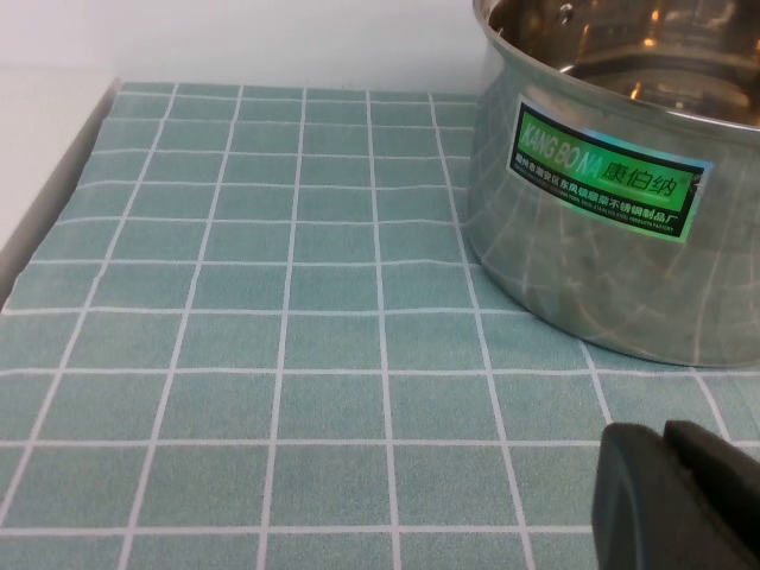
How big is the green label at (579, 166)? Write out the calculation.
True size ≈ 8.4 cm
Endpoints: (513, 144), (693, 206)
Size in pixels = √((693 − 513)² + (206 − 144)²) = 190 px
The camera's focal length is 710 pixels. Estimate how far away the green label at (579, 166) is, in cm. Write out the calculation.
Distance from the camera = focal length × true size ÷ size in pixels = 710 × 8.4 ÷ 190 = 31.4 cm
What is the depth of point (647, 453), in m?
0.098
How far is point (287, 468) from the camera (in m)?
0.296
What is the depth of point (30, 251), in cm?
41.7
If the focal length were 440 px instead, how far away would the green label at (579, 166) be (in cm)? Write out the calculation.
Distance from the camera = focal length × true size ÷ size in pixels = 440 × 8.4 ÷ 190 = 19.5 cm
